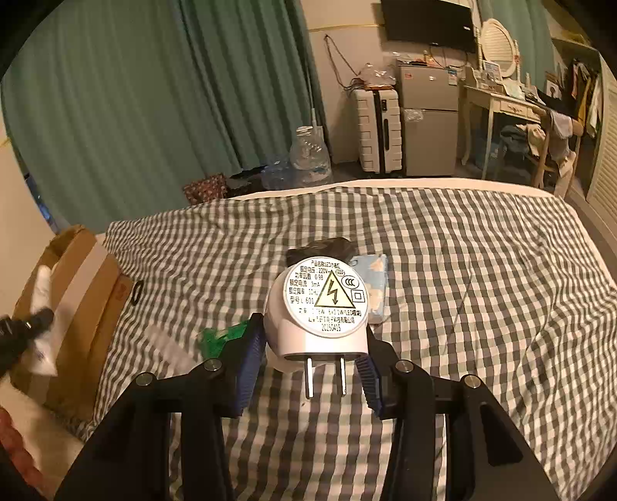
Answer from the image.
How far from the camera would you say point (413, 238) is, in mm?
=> It's 265 mm away.
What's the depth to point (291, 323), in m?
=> Approximately 0.083 m.
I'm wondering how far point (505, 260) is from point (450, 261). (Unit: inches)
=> Estimated: 3.2 in.
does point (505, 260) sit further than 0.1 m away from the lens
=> yes
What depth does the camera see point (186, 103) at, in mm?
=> The camera is 1328 mm from point (186, 103).
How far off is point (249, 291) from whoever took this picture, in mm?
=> 270 mm.
